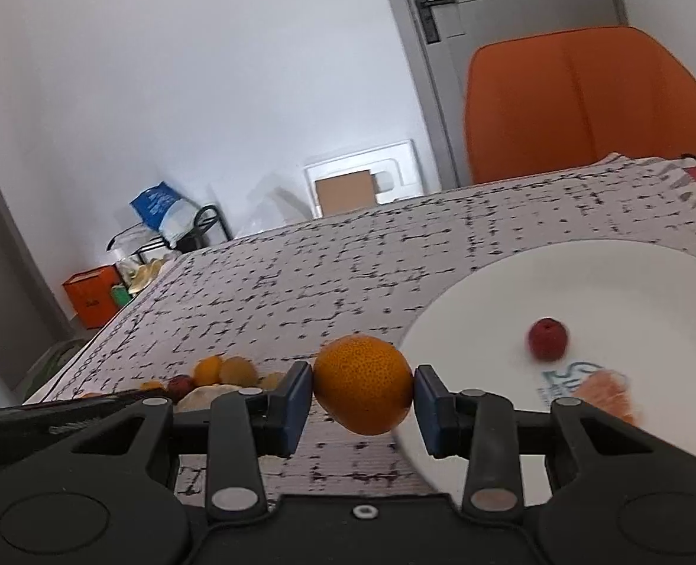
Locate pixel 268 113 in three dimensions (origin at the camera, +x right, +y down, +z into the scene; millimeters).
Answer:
(-336, -698, 1722)

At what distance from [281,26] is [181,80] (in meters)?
0.52

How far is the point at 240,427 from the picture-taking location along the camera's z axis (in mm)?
80

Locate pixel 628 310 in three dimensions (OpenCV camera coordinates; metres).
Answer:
(0.169, 0.018, 0.229)

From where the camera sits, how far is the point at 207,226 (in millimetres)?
1923

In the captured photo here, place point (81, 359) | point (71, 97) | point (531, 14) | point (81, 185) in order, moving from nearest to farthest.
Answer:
point (81, 359), point (531, 14), point (71, 97), point (81, 185)

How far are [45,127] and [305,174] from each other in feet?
5.11

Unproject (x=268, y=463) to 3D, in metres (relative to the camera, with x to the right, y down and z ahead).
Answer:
(-0.047, 0.107, 0.243)

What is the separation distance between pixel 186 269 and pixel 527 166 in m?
0.54

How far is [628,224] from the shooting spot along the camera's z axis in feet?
1.07

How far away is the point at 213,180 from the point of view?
193.6 cm

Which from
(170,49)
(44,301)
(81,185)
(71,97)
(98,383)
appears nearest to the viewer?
(98,383)

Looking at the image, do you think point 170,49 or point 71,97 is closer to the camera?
point 170,49

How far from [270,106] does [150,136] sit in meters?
0.64

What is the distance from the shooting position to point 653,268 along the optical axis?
22.4 cm

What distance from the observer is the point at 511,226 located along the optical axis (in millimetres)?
383

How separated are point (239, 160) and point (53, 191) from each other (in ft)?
4.18

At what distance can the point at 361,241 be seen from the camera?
463 mm

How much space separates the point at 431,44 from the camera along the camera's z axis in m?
1.44

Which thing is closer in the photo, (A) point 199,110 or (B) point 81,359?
(B) point 81,359

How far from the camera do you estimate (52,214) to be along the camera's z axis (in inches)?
87.56

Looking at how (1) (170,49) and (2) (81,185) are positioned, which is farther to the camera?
(2) (81,185)
